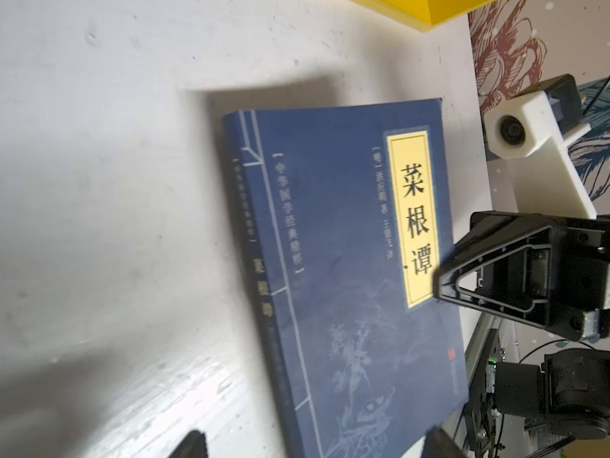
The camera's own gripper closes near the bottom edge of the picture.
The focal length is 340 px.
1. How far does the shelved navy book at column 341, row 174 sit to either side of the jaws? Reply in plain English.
Just about 1.5 cm right.
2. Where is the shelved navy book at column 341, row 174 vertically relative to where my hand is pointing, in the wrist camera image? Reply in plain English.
4.3 cm up relative to the gripper axis.
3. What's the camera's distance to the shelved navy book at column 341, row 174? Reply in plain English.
16.3 cm.
